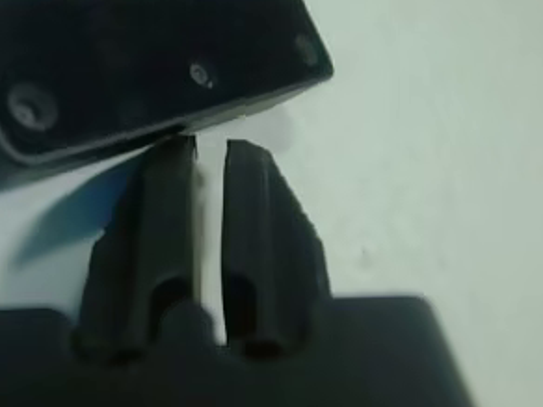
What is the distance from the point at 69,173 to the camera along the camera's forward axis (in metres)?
0.093

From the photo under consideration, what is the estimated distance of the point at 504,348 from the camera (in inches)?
7.78

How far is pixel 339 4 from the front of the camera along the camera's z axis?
181mm

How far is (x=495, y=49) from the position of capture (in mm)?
278

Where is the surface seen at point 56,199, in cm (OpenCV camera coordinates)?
(-3.6, -0.1, 9.0)

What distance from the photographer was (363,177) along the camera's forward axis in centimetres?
16.4

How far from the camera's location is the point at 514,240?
229 millimetres

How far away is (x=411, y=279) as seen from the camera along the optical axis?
0.167 m

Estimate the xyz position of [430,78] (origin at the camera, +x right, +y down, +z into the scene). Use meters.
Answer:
(0.059, -0.047, 0.215)

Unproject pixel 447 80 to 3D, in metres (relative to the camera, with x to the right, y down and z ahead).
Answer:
(0.069, -0.049, 0.226)

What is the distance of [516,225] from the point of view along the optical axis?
23.4 cm

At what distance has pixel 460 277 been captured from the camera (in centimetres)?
18.9
